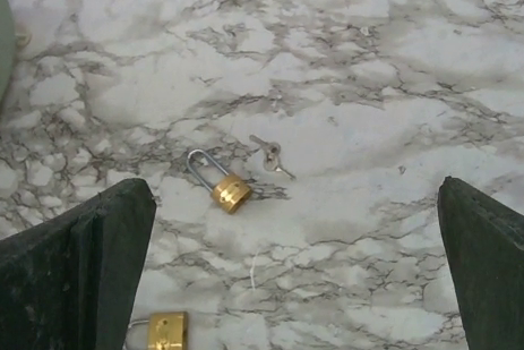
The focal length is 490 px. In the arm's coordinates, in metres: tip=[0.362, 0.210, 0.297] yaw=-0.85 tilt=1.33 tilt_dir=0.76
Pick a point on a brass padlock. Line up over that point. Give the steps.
Brass padlock: at (165, 323)
Going straight down, the gripper lands at: (362, 301)
Error right in the image: about -0.162 m
Error up in the image: about -0.015 m
Image right, in the arm's axes = (cos(yaw), sin(yaw)) = (cos(-0.85), sin(-0.85)) = (0.660, -0.751)
Image up, in the arm's axes = (-sin(yaw), cos(yaw)) = (0.751, 0.660)
Move = error right * image right + error up * image up = -0.162 * (0.660, -0.751) + (-0.015) * (0.751, 0.660) = (-0.118, 0.112) m
New position = tip + move = (0.362, 0.210) + (-0.118, 0.112) = (0.244, 0.322) m
Length of the move = sqrt((-0.118)^2 + 0.112^2) = 0.163 m
Already lined up (within 0.02 m)? 0.163 >= 0.02, so no
